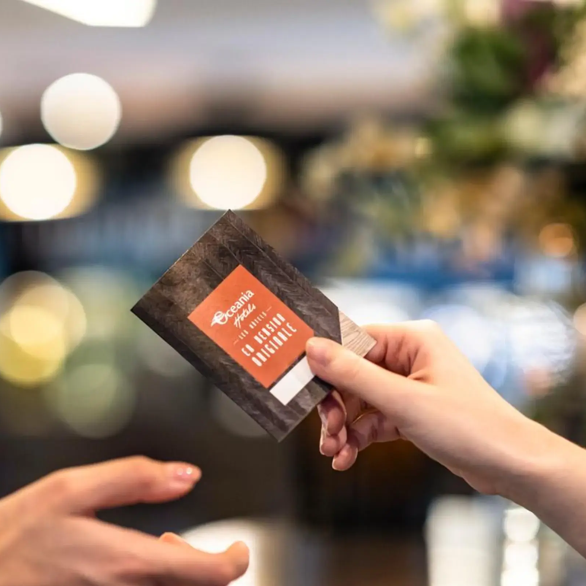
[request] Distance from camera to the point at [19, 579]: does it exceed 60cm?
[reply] Yes
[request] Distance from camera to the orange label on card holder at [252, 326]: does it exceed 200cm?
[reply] No
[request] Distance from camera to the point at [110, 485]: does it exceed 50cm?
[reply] Yes
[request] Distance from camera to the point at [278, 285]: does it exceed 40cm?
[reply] Yes
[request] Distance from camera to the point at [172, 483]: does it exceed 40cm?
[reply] Yes
